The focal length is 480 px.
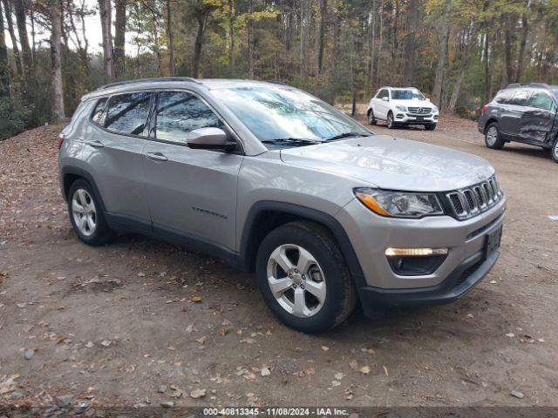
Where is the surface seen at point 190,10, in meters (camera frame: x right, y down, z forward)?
(-3.99, -8.99, 21.78)

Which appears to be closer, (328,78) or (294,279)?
(294,279)

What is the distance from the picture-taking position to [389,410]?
273 cm

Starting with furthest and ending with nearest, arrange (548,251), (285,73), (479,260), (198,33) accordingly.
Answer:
1. (285,73)
2. (198,33)
3. (548,251)
4. (479,260)

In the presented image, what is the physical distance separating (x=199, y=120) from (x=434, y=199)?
2.09 meters

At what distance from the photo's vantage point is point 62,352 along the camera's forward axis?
3375mm

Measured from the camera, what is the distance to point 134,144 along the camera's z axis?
15.1ft

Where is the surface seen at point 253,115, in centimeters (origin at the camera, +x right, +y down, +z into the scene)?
(-21, -77, 398)

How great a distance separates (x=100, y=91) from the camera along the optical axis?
544cm

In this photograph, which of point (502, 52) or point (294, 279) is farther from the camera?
point (502, 52)

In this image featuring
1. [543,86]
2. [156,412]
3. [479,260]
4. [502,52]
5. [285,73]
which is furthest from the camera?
[285,73]

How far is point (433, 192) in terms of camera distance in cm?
304

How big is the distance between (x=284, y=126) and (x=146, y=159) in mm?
1345

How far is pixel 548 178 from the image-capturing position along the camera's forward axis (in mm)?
9406

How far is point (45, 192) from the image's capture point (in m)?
8.26

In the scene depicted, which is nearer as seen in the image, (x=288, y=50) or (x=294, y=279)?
(x=294, y=279)

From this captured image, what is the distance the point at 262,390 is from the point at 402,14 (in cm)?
3971

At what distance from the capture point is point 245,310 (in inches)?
154

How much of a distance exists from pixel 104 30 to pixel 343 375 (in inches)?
622

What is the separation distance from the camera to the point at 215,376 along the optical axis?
3.08 m

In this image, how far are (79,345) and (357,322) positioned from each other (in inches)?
80.5

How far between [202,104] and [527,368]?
312 cm

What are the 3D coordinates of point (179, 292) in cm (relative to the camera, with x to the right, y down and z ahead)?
(-89, 74, 430)
